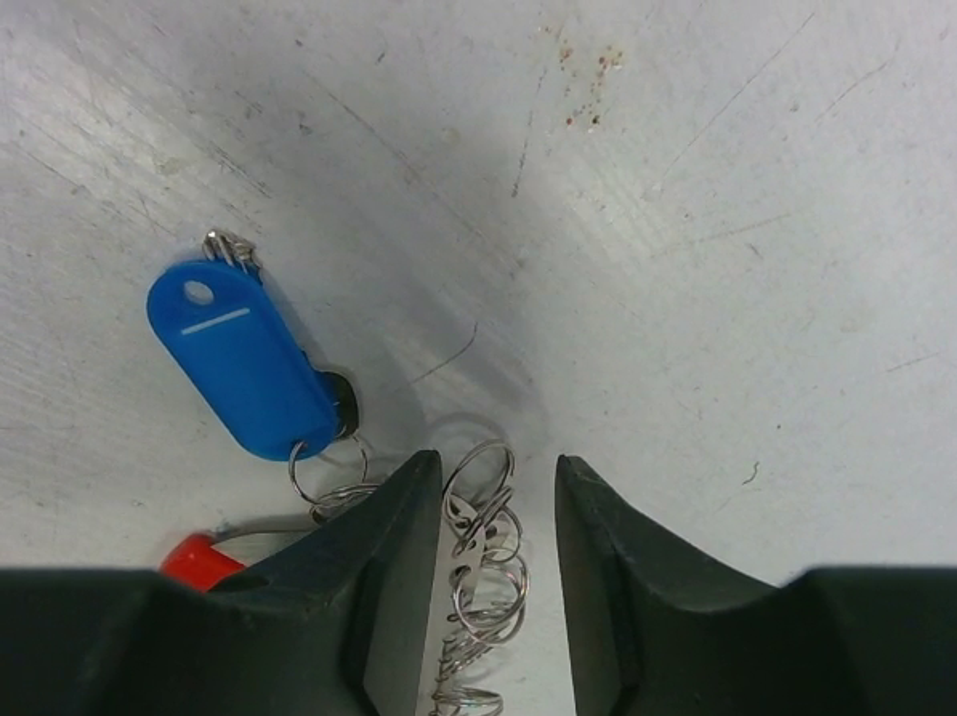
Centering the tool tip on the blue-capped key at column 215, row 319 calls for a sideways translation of 5.2 centimetres left.
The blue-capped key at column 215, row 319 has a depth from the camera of 11.7 centimetres.
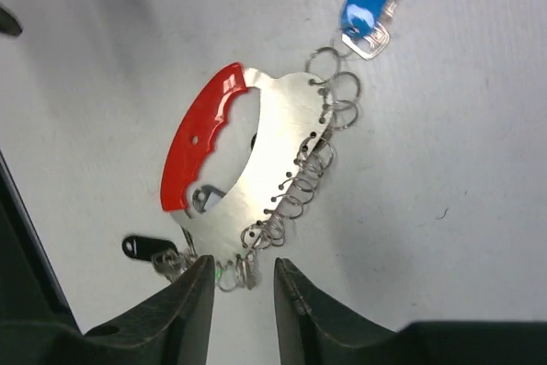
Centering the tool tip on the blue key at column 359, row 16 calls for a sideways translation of 6.8 centimetres right.
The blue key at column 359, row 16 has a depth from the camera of 21.3 centimetres.
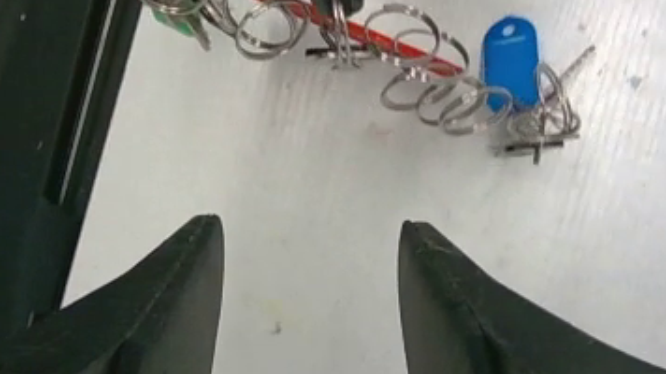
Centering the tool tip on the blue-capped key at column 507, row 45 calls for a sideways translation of 7.8 centimetres right.
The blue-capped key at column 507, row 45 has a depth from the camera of 30.0 centimetres.
